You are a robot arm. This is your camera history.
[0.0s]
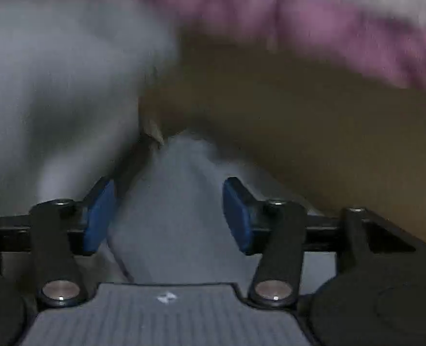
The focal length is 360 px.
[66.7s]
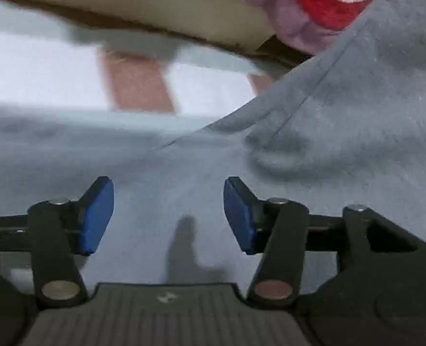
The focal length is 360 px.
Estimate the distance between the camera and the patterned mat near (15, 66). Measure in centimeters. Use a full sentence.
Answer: Measured from the camera, the patterned mat near (15, 66) is 22.3 cm away.
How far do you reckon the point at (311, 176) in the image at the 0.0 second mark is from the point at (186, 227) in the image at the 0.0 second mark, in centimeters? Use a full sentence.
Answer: As the crow flies, the point at (311, 176) in the image at the 0.0 second mark to the point at (186, 227) in the image at the 0.0 second mark is 15.1 cm.
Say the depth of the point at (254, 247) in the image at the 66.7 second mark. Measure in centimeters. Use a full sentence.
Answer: The depth of the point at (254, 247) in the image at the 66.7 second mark is 11.1 cm.
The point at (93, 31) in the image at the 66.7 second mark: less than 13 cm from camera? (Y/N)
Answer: N.
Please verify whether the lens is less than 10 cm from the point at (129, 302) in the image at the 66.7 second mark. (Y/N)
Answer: Y.
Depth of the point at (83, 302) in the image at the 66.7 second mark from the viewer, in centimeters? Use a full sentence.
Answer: The distance from the camera to the point at (83, 302) in the image at the 66.7 second mark is 6.4 cm.
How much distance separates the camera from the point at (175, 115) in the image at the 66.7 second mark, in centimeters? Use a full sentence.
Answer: The point at (175, 115) in the image at the 66.7 second mark sits 30.9 cm from the camera.
